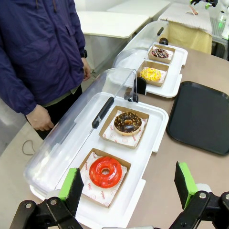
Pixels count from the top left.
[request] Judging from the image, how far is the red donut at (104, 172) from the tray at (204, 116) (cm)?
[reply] 44.1 centimeters.
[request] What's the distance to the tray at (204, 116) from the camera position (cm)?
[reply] 62.1 centimeters.
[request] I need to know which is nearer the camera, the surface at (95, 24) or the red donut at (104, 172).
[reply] The red donut at (104, 172).
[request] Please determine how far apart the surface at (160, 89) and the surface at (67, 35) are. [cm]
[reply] 43.6 centimeters.
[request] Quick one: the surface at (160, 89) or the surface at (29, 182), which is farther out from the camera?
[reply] The surface at (160, 89).
